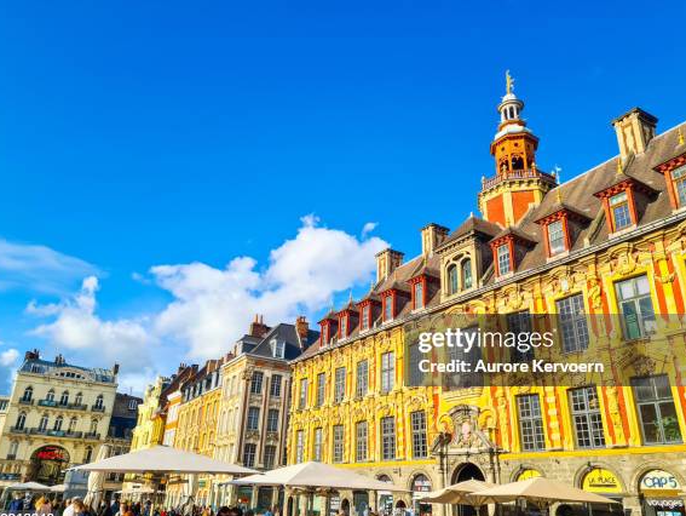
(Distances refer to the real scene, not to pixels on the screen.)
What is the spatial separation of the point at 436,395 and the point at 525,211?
1079cm

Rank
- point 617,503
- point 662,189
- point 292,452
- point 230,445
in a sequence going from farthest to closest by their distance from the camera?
point 230,445 → point 292,452 → point 662,189 → point 617,503

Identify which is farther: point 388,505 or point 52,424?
point 52,424

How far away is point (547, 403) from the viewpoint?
1919 centimetres

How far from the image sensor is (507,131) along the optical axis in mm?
30718

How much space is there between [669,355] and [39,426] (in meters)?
71.7

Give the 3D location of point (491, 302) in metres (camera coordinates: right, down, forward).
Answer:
(6.27, 1.86, 22.40)

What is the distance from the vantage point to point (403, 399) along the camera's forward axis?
25460 mm

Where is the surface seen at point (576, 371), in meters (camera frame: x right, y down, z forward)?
(8.14, 3.95, 18.57)

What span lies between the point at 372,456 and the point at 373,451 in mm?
254

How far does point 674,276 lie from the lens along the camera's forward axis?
54.6 feet

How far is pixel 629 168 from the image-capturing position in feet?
73.8

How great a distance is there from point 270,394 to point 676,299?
31558 millimetres

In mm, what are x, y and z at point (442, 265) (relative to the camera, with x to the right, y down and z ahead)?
(4836, 388, 25895)

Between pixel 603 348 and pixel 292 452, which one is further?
pixel 292 452

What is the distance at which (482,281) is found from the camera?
927 inches

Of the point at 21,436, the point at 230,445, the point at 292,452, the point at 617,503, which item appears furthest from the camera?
the point at 21,436

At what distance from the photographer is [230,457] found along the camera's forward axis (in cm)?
4005

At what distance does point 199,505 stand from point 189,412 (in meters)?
12.9

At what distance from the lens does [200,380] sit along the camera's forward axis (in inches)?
2126

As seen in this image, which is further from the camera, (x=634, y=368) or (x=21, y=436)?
(x=21, y=436)

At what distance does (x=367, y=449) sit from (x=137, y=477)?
44620 millimetres

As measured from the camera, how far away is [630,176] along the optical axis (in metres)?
20.5
